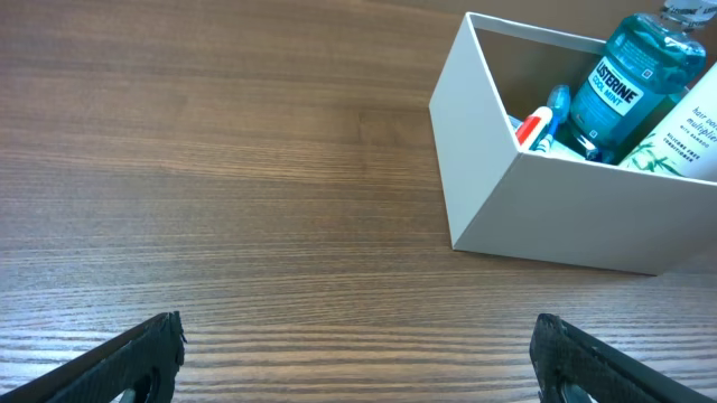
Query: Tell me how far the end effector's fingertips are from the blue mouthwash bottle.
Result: Around 33 centimeters.
